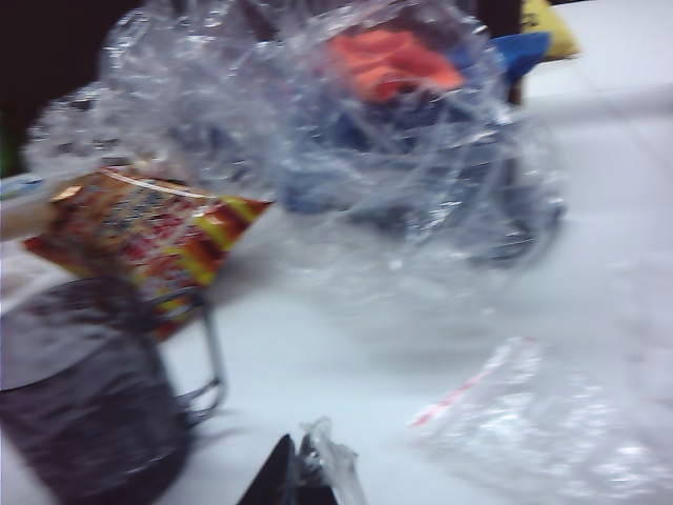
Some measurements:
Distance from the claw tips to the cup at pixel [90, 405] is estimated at 14.4 cm.
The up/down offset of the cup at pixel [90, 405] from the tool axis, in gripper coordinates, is 7.7 cm down.
